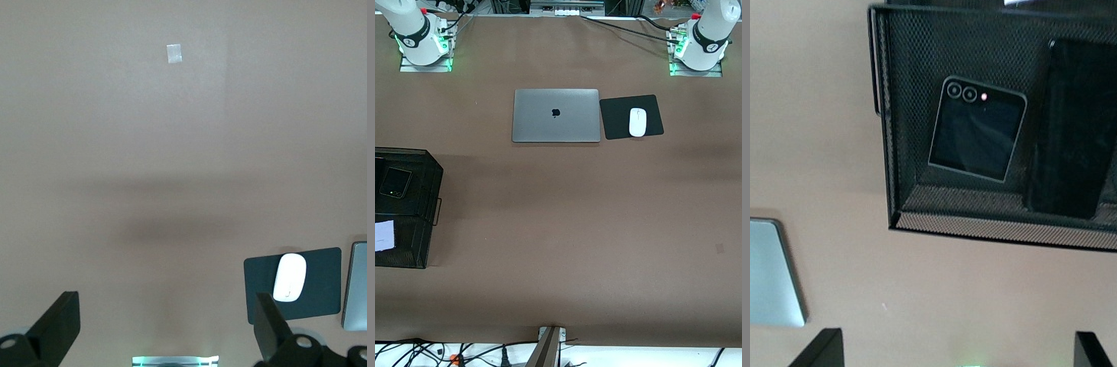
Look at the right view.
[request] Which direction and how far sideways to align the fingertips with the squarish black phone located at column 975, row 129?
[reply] 0.001 metres right
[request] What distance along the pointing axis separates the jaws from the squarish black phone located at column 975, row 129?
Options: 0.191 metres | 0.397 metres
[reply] 0.191 metres
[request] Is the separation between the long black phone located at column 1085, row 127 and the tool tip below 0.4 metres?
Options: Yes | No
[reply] Yes
